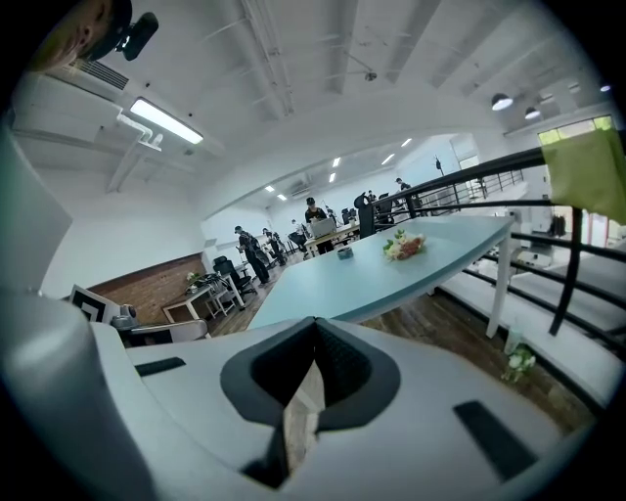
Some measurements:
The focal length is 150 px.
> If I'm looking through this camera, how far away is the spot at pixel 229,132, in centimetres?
Looks like 225.8cm.
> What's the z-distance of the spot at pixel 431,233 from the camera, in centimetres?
I'd estimate 62.5cm.
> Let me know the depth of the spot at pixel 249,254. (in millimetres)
Roughly 3572mm from the viewpoint.
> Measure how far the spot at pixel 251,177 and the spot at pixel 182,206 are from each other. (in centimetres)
That's roughly 175.3cm.
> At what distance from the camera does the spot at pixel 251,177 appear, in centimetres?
Maybe 270.1cm.
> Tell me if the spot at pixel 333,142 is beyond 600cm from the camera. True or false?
False
